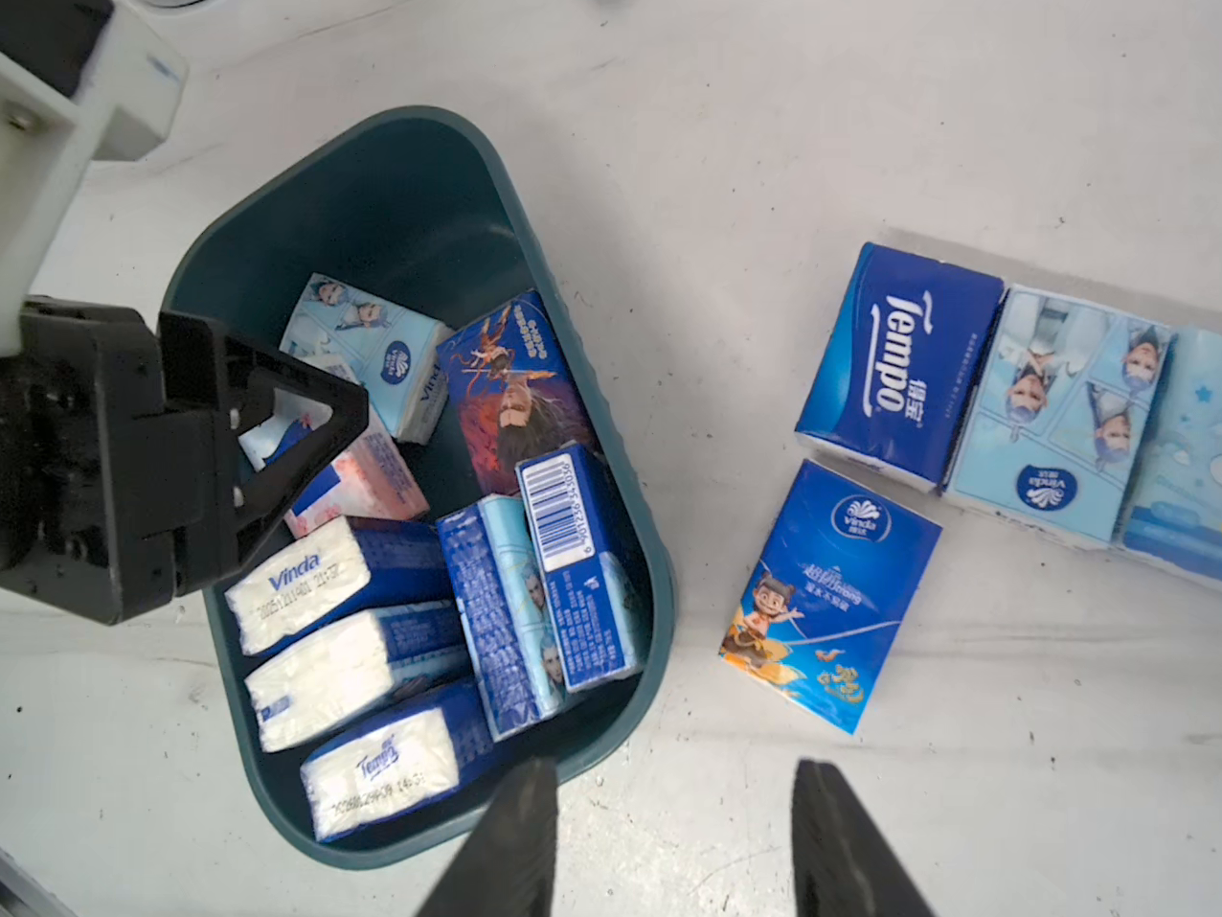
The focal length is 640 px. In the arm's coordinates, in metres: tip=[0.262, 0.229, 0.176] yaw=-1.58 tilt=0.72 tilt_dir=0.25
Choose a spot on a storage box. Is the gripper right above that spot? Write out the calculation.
Storage box: at (396, 205)
Going straight down, the gripper lands at: (756, 681)
Error right in the image ≈ -0.159 m
Error up in the image ≈ 0.186 m
Image right, in the arm's axes = (cos(yaw), sin(yaw)) = (cos(-1.58), sin(-1.58)) = (-0.009, -1.000)
Image up, in the arm's axes = (-sin(yaw), cos(yaw)) = (1.000, -0.009)
Move = error right * image right + error up * image up = -0.159 * (-0.009, -1.000) + 0.186 * (1.000, -0.009) = (0.187, 0.157) m
New position = tip + move = (0.262, 0.229) + (0.187, 0.157) = (0.449, 0.386) m
Distance to move = sqrt(0.187^2 + 0.157^2) = 0.244 m
Lined up (within 0.02 m)? 0.244 >= 0.02, so no
